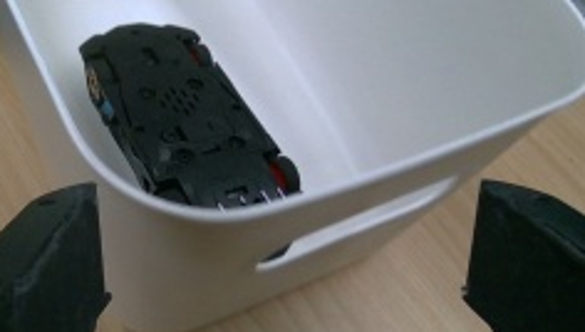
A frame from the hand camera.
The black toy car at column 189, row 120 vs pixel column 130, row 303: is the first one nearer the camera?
nope
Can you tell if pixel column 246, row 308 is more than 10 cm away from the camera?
yep
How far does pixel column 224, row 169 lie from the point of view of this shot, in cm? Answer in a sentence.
From the viewpoint of this photo, pixel column 224, row 169 is 23.6 cm away.
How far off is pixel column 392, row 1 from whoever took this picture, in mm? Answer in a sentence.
From where the picture was taken, pixel column 392, row 1 is about 284 mm away.
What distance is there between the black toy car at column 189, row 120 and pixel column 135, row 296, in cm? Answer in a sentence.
Measured point to point, the black toy car at column 189, row 120 and pixel column 135, row 296 are 9.2 cm apart.
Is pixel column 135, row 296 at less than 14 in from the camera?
yep
